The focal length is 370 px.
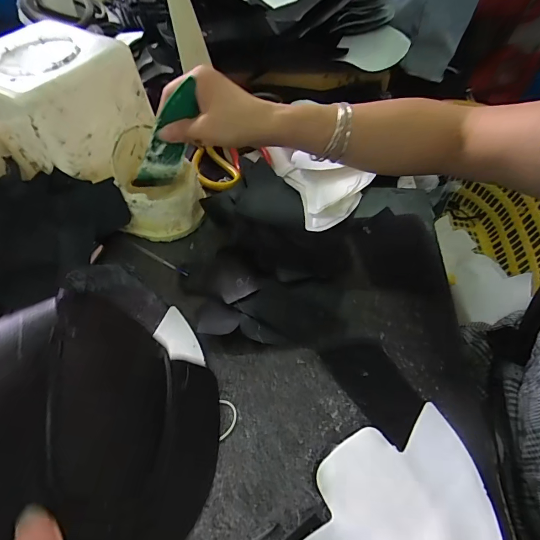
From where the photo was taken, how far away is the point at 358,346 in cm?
36.7

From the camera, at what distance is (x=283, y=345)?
37.0 centimetres

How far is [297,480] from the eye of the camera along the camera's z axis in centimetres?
31.0

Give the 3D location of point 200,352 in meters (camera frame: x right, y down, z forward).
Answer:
(-0.069, 0.082, 0.360)

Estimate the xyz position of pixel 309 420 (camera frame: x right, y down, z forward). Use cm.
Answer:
(3.6, 13.8, 33.6)

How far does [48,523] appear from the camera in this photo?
16.0cm

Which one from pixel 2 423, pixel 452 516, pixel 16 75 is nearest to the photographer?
pixel 2 423

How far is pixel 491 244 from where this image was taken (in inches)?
39.55

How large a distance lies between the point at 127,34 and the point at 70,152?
13.81 inches

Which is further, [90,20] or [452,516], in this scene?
[90,20]

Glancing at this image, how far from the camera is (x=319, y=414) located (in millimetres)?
338

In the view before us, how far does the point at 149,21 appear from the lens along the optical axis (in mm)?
608

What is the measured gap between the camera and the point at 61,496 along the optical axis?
16.6 cm

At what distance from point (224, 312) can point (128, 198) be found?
0.545 ft

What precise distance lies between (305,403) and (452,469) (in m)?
0.13

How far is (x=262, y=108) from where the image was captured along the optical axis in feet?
1.14

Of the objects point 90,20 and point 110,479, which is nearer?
point 110,479

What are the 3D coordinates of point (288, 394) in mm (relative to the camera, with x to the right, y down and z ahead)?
(18, 119, 348)

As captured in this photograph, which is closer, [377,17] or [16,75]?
[16,75]

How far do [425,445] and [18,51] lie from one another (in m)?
0.57

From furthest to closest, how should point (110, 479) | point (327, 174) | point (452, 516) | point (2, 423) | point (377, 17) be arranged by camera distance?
point (377, 17) > point (327, 174) > point (452, 516) > point (110, 479) > point (2, 423)

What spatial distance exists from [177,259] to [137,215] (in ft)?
0.22

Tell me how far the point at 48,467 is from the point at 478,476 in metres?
0.31
